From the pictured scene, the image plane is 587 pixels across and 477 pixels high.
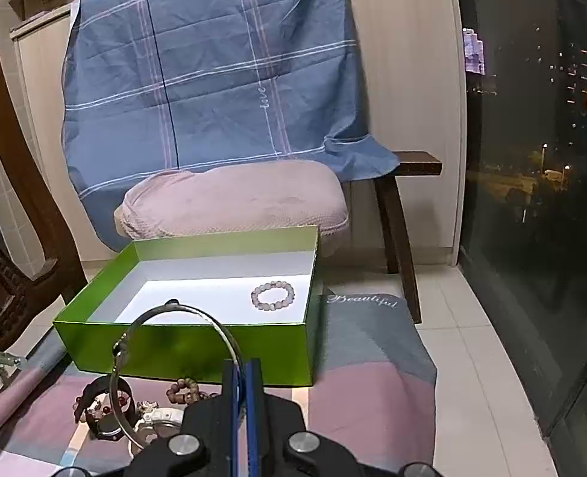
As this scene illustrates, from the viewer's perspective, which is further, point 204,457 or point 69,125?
point 69,125

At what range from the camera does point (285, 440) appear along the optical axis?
0.251 ft

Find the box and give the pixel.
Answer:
[104, 344]

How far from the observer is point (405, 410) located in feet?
0.940

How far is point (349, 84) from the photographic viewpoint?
101.6cm

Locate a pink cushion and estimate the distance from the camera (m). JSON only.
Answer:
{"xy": [231, 205], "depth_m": 0.569}

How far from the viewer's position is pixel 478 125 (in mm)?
1077

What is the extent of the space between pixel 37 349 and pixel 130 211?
0.291 m

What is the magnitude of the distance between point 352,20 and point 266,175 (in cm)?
63.2

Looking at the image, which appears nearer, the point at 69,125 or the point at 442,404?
the point at 442,404

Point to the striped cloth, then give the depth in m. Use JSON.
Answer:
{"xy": [369, 392], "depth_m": 0.301}

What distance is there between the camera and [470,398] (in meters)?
0.761

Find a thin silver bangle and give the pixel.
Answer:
[182,309]

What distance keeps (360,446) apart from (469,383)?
70.7 cm

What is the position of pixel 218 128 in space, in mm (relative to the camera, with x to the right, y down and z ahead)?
(-217, -335, 1069)

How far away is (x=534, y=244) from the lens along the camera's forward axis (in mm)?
829

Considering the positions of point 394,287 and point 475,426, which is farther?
point 394,287

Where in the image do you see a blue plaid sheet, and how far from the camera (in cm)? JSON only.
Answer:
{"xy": [213, 66], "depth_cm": 101.3}

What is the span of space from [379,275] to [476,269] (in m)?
0.347

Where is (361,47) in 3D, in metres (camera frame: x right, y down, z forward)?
(0.219, -0.575, 1.008)

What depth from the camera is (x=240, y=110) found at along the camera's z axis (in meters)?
1.060

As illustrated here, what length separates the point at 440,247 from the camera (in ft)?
4.198
